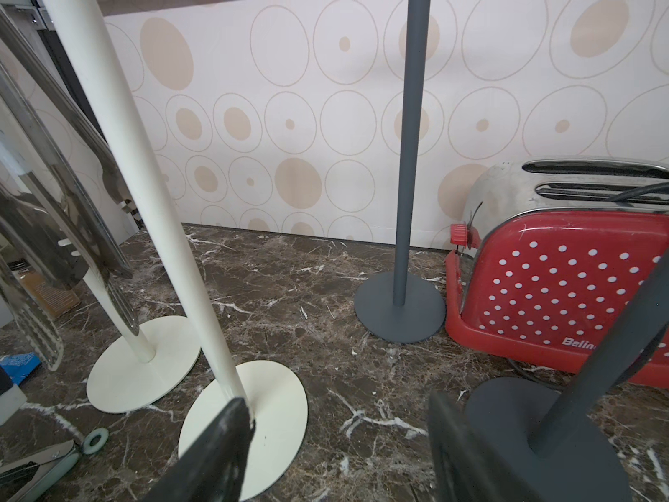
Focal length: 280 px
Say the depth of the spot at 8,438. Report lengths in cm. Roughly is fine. 33
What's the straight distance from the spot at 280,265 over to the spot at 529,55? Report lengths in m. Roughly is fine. 0.49
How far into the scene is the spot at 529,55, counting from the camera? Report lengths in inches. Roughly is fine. 15
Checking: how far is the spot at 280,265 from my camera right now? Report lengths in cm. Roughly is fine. 54
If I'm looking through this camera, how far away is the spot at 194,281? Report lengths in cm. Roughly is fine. 21
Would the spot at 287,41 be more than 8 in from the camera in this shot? Yes.
